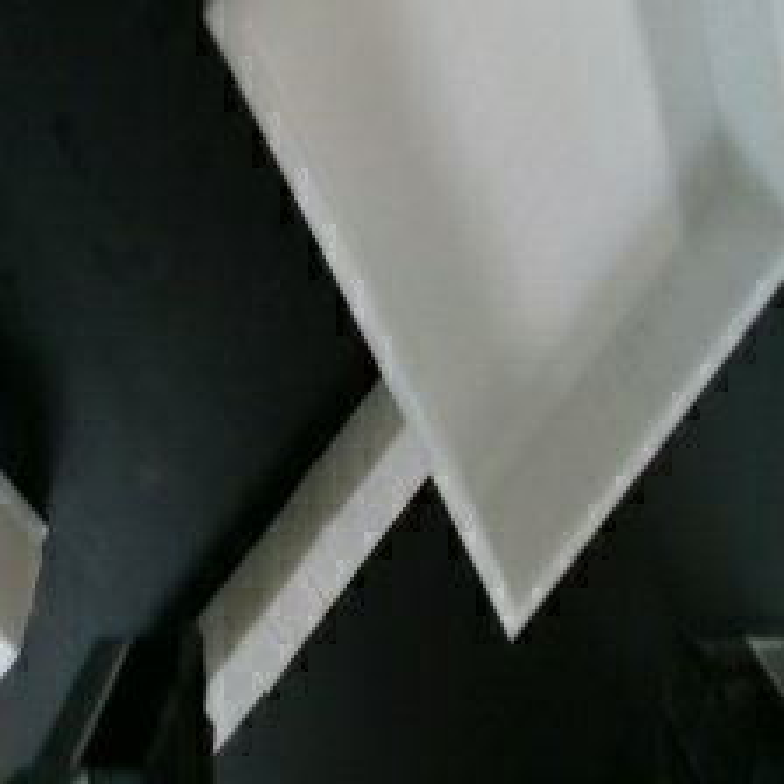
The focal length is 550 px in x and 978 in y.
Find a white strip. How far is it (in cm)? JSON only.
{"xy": [316, 561], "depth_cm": 23.9}
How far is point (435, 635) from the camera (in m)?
0.312
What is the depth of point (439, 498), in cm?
28.6
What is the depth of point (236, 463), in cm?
24.8
